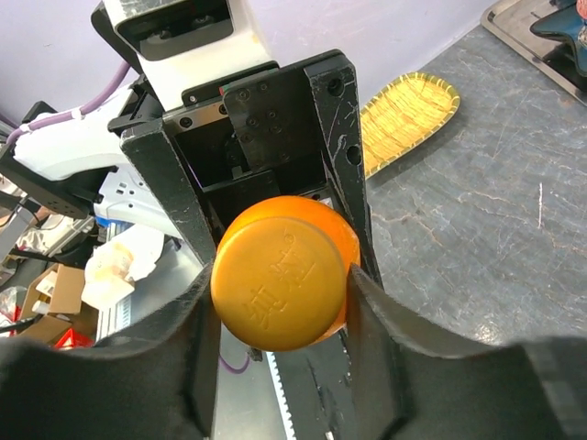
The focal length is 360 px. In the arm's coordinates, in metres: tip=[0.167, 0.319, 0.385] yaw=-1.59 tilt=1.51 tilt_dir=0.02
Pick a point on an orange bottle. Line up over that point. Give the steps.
Orange bottle: pixel (286, 254)
Where the gripper would land: (465, 403)
Error right in the image ≈ 0.022 m (as if seen from straight overhead; perspective puts the point's pixel left of the landing spot)
Error up in the image ≈ -0.019 m (as if seen from straight overhead; perspective puts the point's pixel above the landing spot)
Image right, in the arm's axes = (cos(yaw), sin(yaw)) = (cos(-1.59), sin(-1.59)) = (-0.019, -1.000)
Image up, in the arm's axes = (-sin(yaw), cos(yaw)) = (1.000, -0.019)
Move = error right × image right + error up × image up = 0.022 × (-0.019, -1.000) + (-0.019) × (1.000, -0.019) = (-0.019, -0.022) m
Target = tip + move = (0.167, 0.319) + (-0.019, -0.022) = (0.148, 0.297) m
Distance to move = √((-0.019)² + (-0.022)²) = 0.029 m
Lined up before moving (within 0.02 m)? 0.029 ≥ 0.02, so no
